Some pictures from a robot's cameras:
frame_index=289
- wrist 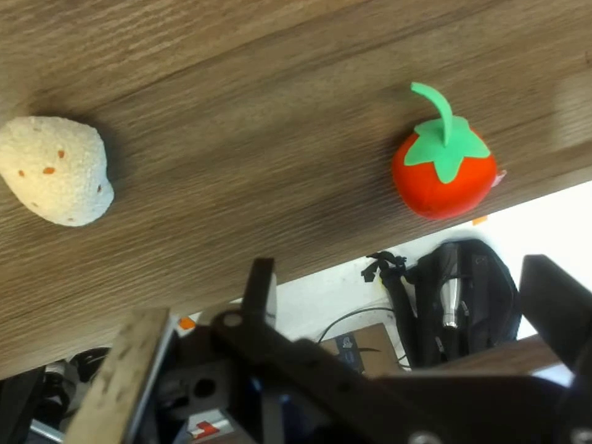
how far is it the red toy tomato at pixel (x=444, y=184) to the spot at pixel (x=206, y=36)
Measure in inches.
I'd say 5.0 inches.
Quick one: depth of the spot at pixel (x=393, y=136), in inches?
9.6 inches, roughly.
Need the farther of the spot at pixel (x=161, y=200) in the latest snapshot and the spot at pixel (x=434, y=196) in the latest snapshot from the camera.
The spot at pixel (x=161, y=200) in the latest snapshot lies farther out.
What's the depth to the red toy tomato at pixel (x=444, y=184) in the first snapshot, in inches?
That's 8.4 inches.
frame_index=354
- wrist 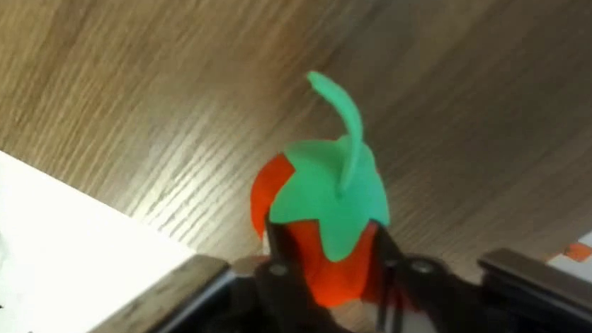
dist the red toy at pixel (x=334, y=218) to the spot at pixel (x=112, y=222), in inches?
roughly 47.0 inches
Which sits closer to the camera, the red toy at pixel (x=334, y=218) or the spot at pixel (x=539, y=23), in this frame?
The red toy at pixel (x=334, y=218) sits closer.
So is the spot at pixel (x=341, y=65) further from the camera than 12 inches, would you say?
No
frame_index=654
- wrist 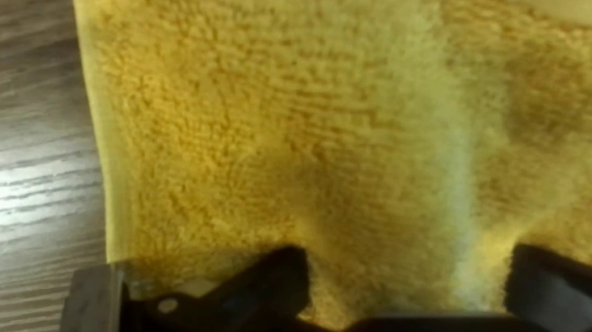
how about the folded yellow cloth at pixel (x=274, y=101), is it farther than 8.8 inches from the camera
No
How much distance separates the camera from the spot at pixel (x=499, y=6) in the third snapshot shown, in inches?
It's 4.2 inches away.
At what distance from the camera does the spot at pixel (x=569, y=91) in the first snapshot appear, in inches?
Roughly 9.5 inches.
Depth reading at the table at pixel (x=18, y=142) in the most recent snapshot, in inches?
4.9 inches from the camera.
